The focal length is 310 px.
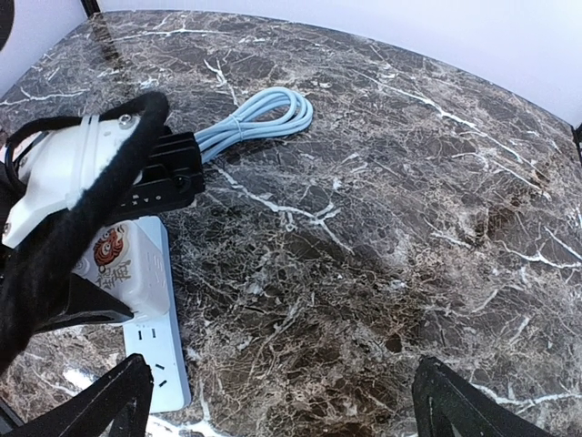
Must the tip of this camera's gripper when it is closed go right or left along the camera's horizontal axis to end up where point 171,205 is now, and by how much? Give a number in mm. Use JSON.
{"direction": "left", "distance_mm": 48}

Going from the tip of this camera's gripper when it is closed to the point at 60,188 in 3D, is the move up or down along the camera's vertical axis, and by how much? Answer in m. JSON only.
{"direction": "up", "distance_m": 0.064}

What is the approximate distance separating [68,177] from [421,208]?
31.1 cm

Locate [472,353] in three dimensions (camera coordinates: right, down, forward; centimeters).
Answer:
(17.9, 12.6, 23.7)

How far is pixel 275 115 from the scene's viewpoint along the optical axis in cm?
37.1

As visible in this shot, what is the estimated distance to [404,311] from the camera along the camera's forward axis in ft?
0.853

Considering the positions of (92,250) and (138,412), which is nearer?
(138,412)

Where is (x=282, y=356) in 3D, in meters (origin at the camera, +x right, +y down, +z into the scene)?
(0.000, 0.115, 0.244)

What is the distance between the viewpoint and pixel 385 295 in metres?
0.268

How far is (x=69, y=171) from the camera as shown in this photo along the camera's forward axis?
10.3cm

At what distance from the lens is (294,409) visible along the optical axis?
0.223m

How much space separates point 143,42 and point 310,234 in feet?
1.573

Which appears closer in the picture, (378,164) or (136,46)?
(378,164)

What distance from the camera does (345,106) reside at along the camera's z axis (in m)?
0.379

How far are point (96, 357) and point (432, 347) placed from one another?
310 mm

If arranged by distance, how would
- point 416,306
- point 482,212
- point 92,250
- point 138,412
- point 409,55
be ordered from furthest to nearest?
point 409,55
point 482,212
point 416,306
point 92,250
point 138,412

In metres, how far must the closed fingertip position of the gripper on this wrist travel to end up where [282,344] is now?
0.165

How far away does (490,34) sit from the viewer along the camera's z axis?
37.6 centimetres

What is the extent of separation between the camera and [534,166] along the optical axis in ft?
1.120

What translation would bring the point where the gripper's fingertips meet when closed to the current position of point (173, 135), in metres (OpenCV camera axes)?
(-0.046, -0.087, 0.028)

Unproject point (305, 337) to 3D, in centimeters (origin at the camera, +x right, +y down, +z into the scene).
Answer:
(1.9, 10.0, 25.2)

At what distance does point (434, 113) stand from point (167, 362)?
0.427 meters

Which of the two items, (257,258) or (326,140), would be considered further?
(326,140)

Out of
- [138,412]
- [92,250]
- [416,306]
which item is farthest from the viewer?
[416,306]

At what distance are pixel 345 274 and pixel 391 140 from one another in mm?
178

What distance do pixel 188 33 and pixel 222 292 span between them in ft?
1.532

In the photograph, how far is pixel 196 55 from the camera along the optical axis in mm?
440
